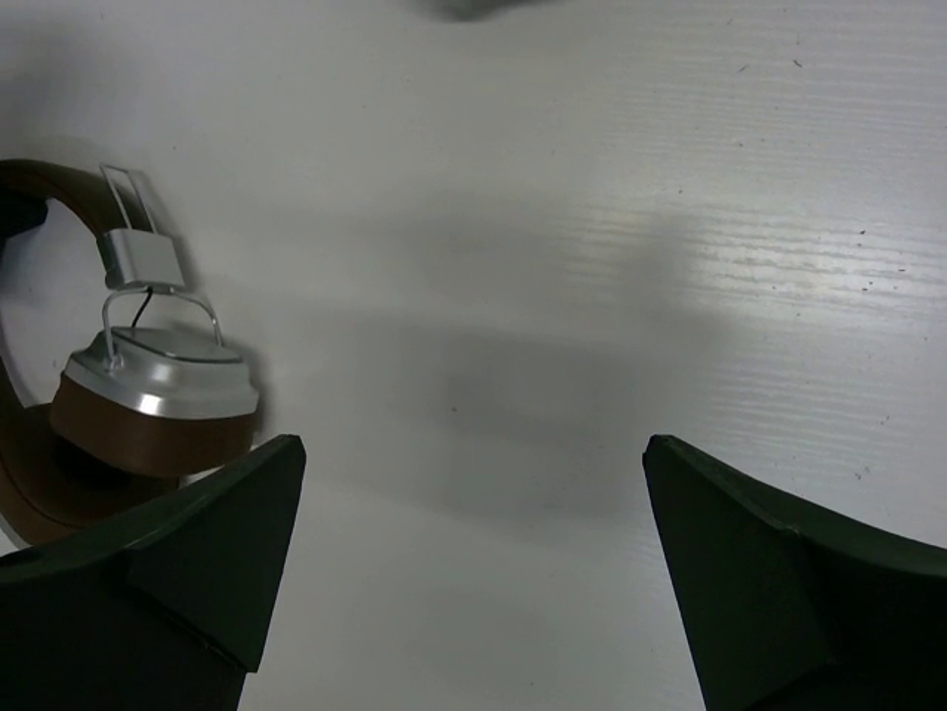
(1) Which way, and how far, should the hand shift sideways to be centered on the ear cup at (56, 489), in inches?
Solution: 8.0 in to the left, roughly.
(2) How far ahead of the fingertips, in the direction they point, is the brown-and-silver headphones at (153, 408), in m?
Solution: Close to 0.059 m.
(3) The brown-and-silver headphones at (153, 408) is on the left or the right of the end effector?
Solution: That's left.
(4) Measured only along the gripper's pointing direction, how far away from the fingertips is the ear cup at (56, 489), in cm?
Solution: The ear cup at (56, 489) is 5.8 cm ahead.
